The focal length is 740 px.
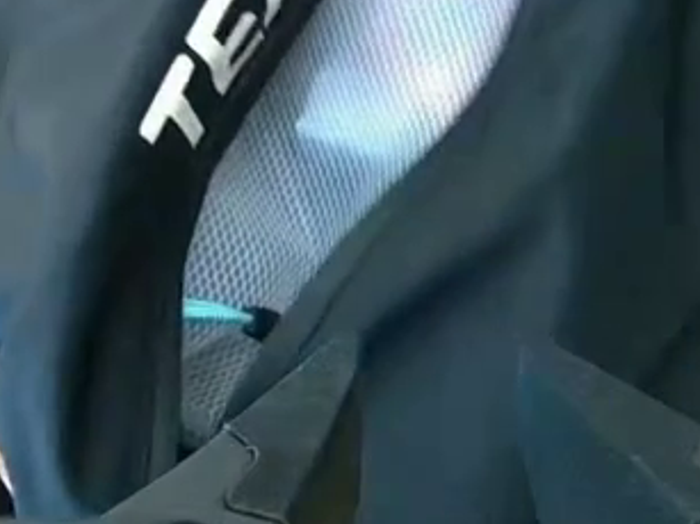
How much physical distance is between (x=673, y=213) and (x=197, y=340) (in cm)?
18.4

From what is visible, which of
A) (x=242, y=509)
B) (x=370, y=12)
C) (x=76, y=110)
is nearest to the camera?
(x=242, y=509)

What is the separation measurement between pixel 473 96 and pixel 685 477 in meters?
0.21

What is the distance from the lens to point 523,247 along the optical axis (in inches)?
10.07

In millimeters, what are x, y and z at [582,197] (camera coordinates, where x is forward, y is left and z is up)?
(259, -83, 23)

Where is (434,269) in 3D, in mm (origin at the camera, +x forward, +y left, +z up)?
(249, -29, -3)

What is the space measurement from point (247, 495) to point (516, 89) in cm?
22.9

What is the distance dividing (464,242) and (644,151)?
8.2 centimetres

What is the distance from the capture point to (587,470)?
7.8 cm

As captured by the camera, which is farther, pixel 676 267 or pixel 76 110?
pixel 676 267

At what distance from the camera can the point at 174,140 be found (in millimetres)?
225

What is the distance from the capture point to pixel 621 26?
0.27 metres

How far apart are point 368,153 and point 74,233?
0.10 metres

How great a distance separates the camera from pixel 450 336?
254mm

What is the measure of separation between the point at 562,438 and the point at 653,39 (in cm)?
23.1

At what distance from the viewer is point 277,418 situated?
0.08 meters

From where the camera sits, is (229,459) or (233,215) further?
(233,215)

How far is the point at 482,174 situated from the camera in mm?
257

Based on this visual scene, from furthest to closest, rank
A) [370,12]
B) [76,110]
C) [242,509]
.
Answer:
[370,12], [76,110], [242,509]

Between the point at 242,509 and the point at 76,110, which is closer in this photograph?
the point at 242,509

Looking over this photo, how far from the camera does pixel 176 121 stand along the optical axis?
224 millimetres

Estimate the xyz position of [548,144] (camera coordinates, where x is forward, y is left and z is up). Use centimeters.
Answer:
(25.8, -7.0, 4.2)

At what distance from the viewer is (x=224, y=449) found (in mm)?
70
